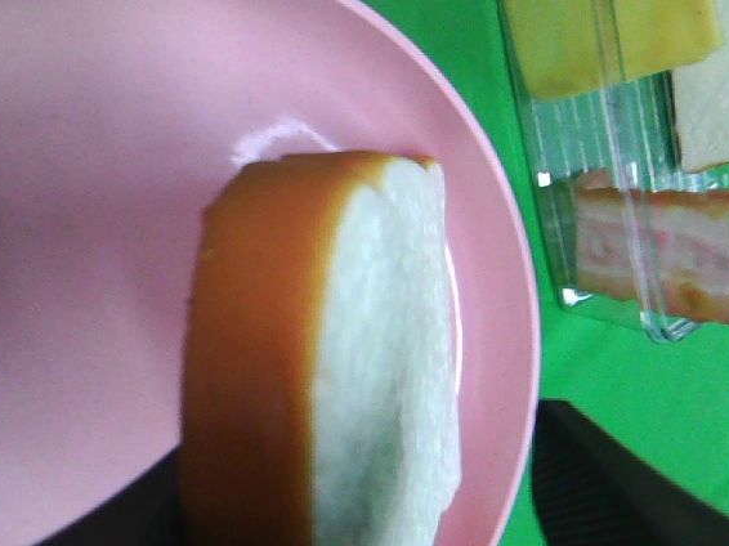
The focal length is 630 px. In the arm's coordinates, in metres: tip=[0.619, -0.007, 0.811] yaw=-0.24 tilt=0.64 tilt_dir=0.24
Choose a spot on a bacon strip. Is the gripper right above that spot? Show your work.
Bacon strip: at (725, 269)
Going straight down, the gripper lands at: (241, 372)
Gap right in the picture: about 0.128 m
Gap up in the picture: about 0.030 m
Picture right, in the arm's axes = (cos(yaw), sin(yaw)) = (cos(-0.24), sin(-0.24)) = (0.971, -0.238)
Picture up, in the arm's axes = (-sin(yaw), cos(yaw)) = (0.238, 0.971)
Move = gap right * picture right + gap up * picture up = 0.128 * (0.971, -0.238) + 0.030 * (0.238, 0.971) = (0.131, -0.001) m
Target = tip + move = (0.619, -0.007) + (0.131, -0.001) = (0.750, -0.008) m
Distance to move = sqrt(0.131^2 + (-0.001)^2) = 0.131 m
Lined up (within 0.02 m)? 0.131 >= 0.02, so no
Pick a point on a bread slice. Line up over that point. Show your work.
Bread slice: at (282, 432)
Going straight down, the gripper lands at: (241, 372)
Gap right in the picture: about -0.038 m, after correcting for the viewing angle (in raw pixels, the point is right of the landing spot)
Gap up in the picture: about 0.019 m, after correcting for the viewing angle (in raw pixels, the point is below the landing spot)
Picture right, in the arm's axes = (cos(yaw), sin(yaw)) = (cos(-0.24), sin(-0.24)) = (0.971, -0.238)
Picture up, in the arm's axes = (-sin(yaw), cos(yaw)) = (0.238, 0.971)
Move = gap right * picture right + gap up * picture up = -0.038 * (0.971, -0.238) + 0.019 * (0.238, 0.971) = (-0.032, 0.027) m
Target = tip + move = (0.619, -0.007) + (-0.032, 0.027) = (0.587, 0.020) m
Distance to move = sqrt((-0.032)^2 + 0.027^2) = 0.042 m
Already lined up (within 0.02 m)? 0.042 >= 0.02, so no
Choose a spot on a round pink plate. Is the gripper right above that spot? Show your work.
Round pink plate: at (125, 108)
Going straight down, the gripper lands at: (241, 372)
Gap right in the picture: about -0.029 m
Gap up in the picture: about 0.070 m
Picture right, in the arm's axes = (cos(yaw), sin(yaw)) = (cos(-0.24), sin(-0.24)) = (0.971, -0.238)
Picture up, in the arm's axes = (-sin(yaw), cos(yaw)) = (0.238, 0.971)
Move = gap right * picture right + gap up * picture up = -0.029 * (0.971, -0.238) + 0.070 * (0.238, 0.971) = (-0.011, 0.075) m
Target = tip + move = (0.619, -0.007) + (-0.011, 0.075) = (0.608, 0.068) m
Distance to move = sqrt((-0.011)^2 + 0.075^2) = 0.076 m
Lined up (within 0.02 m)? 0.076 >= 0.02, so no
